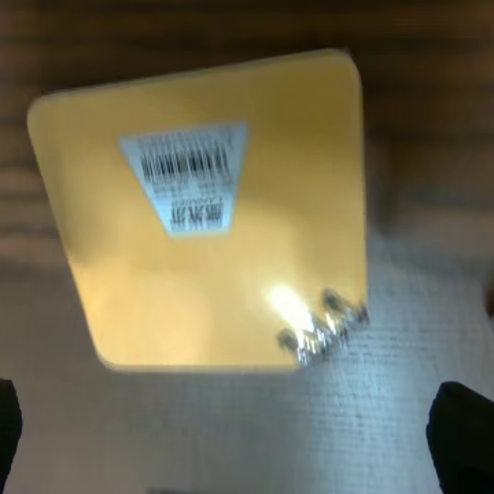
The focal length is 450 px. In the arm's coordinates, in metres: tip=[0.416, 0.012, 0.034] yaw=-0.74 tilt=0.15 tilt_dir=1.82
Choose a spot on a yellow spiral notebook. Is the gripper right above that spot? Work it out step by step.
Yellow spiral notebook: at (199, 162)
Where the gripper would land: (230, 329)
Error right in the picture ≈ -0.008 m
Error up in the picture ≈ 0.047 m
Picture right, in the arm's axes = (cos(yaw), sin(yaw)) = (cos(-0.74), sin(-0.74)) = (0.738, -0.674)
Picture up, in the arm's axes = (-sin(yaw), cos(yaw)) = (0.674, 0.738)
Move = error right × picture right + error up × picture up = -0.008 × (0.738, -0.674) + 0.047 × (0.674, 0.738) = (0.026, 0.040) m
New position = tip + move = (0.416, 0.012) + (0.026, 0.040) = (0.442, 0.052) m
Distance to move = √(0.026² + 0.040²) = 0.048 m
Lined up (within 0.02 m)? 0.048 ≥ 0.02, so no
